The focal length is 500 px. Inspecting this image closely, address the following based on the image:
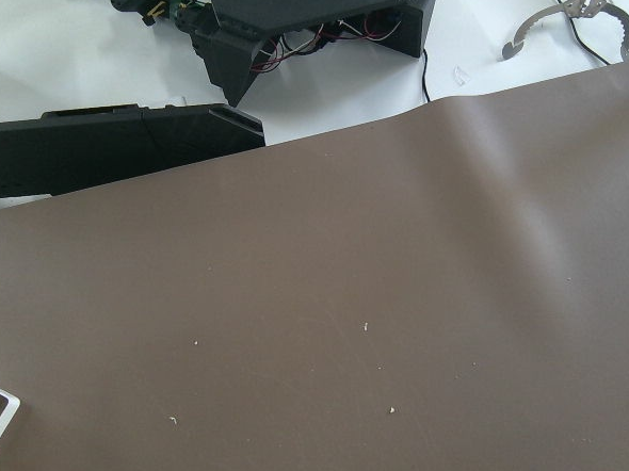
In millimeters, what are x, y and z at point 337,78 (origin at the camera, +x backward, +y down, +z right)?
(-667, -210, 31)

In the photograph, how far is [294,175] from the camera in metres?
0.49

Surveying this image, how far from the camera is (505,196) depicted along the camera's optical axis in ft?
1.57

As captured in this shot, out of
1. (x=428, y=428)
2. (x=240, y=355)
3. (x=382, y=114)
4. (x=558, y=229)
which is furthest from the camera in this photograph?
(x=382, y=114)

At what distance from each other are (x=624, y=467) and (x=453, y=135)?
0.33 m

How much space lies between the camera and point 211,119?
47.2cm

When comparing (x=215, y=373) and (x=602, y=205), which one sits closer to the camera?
(x=215, y=373)

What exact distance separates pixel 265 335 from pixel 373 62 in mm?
424

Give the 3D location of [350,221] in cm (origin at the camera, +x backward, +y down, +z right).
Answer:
(-47.0, -1.4, 3.4)

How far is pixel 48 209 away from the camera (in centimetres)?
47.8

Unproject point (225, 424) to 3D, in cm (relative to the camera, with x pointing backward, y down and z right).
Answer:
(-40.0, 15.3, -7.2)

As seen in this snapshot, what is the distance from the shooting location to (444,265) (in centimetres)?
45.1

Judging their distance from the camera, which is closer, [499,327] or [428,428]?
[428,428]

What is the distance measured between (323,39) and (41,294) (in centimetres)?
47.6

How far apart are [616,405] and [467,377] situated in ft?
0.41

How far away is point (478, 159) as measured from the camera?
494 millimetres

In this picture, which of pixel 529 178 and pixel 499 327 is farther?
pixel 529 178

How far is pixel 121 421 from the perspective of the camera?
0.40 m

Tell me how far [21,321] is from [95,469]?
14.5 cm

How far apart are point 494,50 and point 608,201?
0.31 meters

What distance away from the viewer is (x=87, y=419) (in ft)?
1.32

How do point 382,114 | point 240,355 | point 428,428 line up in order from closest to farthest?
point 428,428 → point 240,355 → point 382,114

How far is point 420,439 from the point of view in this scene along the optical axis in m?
0.39
